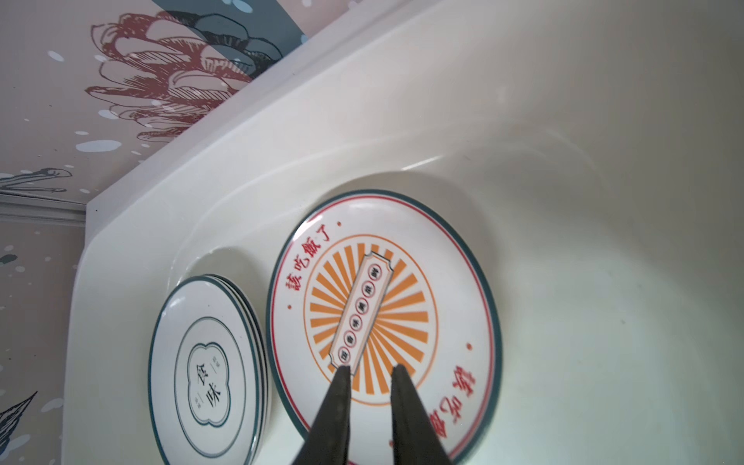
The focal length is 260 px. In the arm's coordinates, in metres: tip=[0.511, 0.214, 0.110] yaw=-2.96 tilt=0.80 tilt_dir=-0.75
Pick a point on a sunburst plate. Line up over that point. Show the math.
Sunburst plate: at (386, 297)
Where the gripper would land: (438, 329)
Error right in the picture ~ -0.036 m
Error up in the picture ~ 0.018 m
Picture right, in the arm's axes = (cos(yaw), sin(yaw)) = (cos(-2.96), sin(-2.96)) = (-0.984, -0.181)
Picture up, in the arm's axes = (-sin(yaw), cos(yaw)) = (0.181, -0.984)
Move = error right * picture right + error up * picture up = -0.036 * (-0.984, -0.181) + 0.018 * (0.181, -0.984) = (0.039, -0.011) m
Target = tip + move = (0.511, 0.214) + (0.039, -0.011) = (0.550, 0.203) m
Length of the move = sqrt(0.039**2 + (-0.011)**2) = 0.041 m
Lined up already (within 0.02 m)? 0.041 >= 0.02, so no
